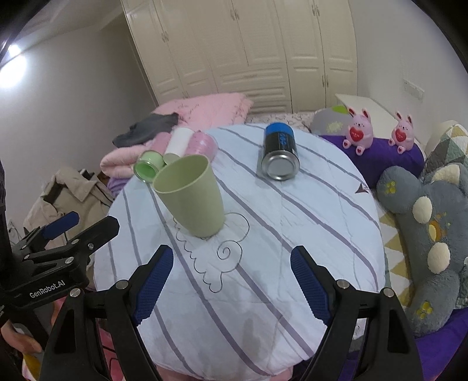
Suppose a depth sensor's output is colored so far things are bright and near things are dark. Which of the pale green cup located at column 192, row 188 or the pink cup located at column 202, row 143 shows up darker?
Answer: the pale green cup
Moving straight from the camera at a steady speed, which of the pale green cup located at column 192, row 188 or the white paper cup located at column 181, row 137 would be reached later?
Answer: the white paper cup
